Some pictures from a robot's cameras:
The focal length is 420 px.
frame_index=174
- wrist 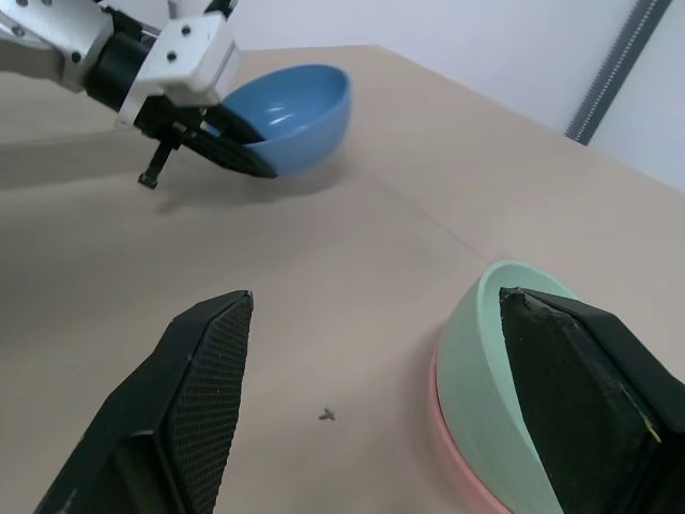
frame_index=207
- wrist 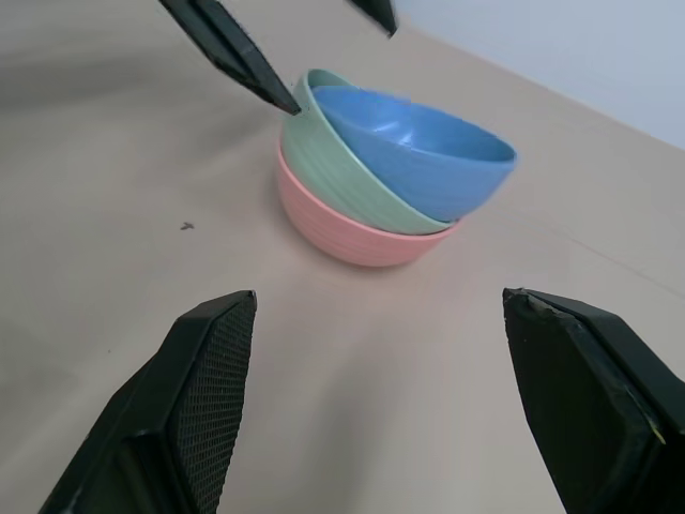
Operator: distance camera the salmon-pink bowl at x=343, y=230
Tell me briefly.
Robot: About 24.3cm.
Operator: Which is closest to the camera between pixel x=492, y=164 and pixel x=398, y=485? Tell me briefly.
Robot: It's pixel x=398, y=485.
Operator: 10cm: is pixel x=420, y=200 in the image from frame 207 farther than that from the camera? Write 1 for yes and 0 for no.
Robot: 1
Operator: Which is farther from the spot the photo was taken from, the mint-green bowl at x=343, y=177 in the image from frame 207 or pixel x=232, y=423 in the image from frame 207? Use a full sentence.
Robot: The mint-green bowl at x=343, y=177 in the image from frame 207 is the more distant one.
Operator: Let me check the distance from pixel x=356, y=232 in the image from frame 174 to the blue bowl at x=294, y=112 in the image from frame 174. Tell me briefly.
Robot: Estimated: 14.6cm.
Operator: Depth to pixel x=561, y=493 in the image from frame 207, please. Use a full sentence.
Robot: The camera is 7.3cm from pixel x=561, y=493 in the image from frame 207.
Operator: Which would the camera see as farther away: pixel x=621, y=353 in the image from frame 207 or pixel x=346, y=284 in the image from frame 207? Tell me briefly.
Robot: That would be pixel x=346, y=284 in the image from frame 207.
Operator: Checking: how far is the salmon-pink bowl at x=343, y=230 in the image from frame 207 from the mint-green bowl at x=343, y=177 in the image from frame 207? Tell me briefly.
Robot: About 3.3cm.
